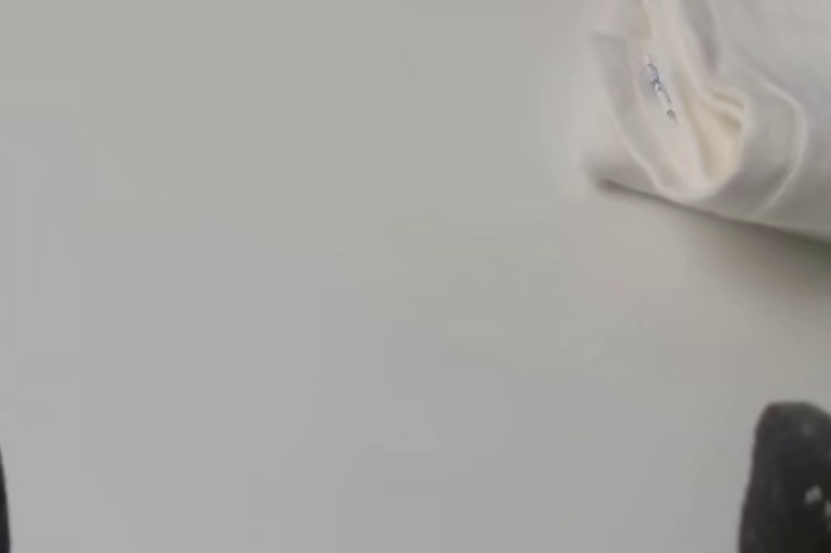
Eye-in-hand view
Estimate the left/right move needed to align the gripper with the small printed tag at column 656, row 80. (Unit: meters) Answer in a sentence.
The sideways correction needed to align the end effector with the small printed tag at column 656, row 80 is 0.131 meters to the right.

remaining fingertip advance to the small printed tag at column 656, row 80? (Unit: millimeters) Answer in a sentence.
In the pointing direction, the distance still to close between the jaws and the small printed tag at column 656, row 80 is 345 millimeters.

